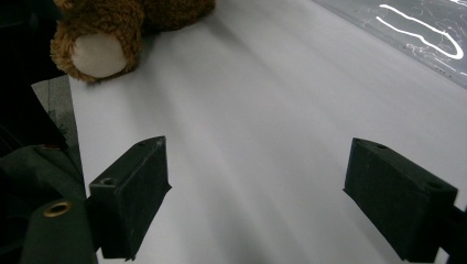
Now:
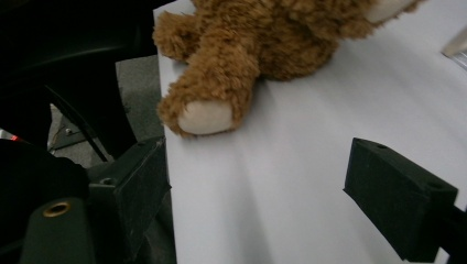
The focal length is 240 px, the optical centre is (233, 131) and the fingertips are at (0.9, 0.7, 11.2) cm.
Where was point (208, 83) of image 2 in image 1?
[88, 16]
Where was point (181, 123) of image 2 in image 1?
[75, 63]
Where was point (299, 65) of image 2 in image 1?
[180, 9]
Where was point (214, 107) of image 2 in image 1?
[100, 40]
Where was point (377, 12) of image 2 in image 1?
out of view
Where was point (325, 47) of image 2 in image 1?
out of view
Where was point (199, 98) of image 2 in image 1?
[83, 30]
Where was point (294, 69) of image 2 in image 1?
[178, 14]
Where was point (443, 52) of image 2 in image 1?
out of view
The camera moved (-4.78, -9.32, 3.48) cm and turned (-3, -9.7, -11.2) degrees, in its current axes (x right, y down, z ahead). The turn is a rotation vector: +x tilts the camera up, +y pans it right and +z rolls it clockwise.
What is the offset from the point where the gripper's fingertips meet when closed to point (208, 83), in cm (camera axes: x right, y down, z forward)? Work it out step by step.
In image 1: (88, 16)
Lens distortion: small
With the camera's turn undone = (88, 16) rotated by (3, 9.7, 11.2) degrees = (160, -12)
Shift in y = -12 - 83 = -95 px
Pixels from centre = -12 - 131 = -143 px
Depth = (focal length * move down - pixels from centre * move ahead) / shift = (240 * (-9.32) - (-143) * 3.48) / (-95) = (-2236.8 - (-497.64)) / (-95) = -1739.16 / (-95) = 18.3 cm
Right of the camera = (x - centre x) * depth / focal length = (208 - 233) * 18.3 / 240 = -1.9 cm
Down from the camera = (y - centre y) * depth / focal length = (83 - 131) * 18.3 / 240 = -3.7 cm
Offset = (right, down, depth) - fingertips = (-1.9, -3.7, 18.3) - (0.9, 0.7, 11.2) = (-2.8, -4.4, 7.1) cm
Would the fingertips close on that exact spot? no
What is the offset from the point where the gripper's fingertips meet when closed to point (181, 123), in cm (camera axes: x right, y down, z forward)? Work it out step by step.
In image 1: (75, 63)
Lens distortion: small
With the camera's turn undone = (75, 63) rotated by (3, 9.7, 11.2) degrees = (141, 32)
Shift in y = 32 - 123 = -91 px
Pixels from centre = 32 - 131 = -99 px
Depth = (focal length * move down - pixels from centre * move ahead) / shift = (240 * (-9.32) - (-99) * 3.48) / (-91) = (-2236.8 - (-344.52)) / (-91) = -1892.28 / (-91) = 20.8 cm
Right of the camera = (x - centre x) * depth / focal length = (181 - 233) * 20.8 / 240 = -4.5 cm
Down from the camera = (y - centre y) * depth / focal length = (123 - 131) * 20.8 / 240 = -0.7 cm
Offset = (right, down, depth) - fingertips = (-4.5, -0.7, 20.8) - (0.9, 0.7, 11.2) = (-5.4, -1.4, 9.6) cm
Would the fingertips close on that exact spot? no
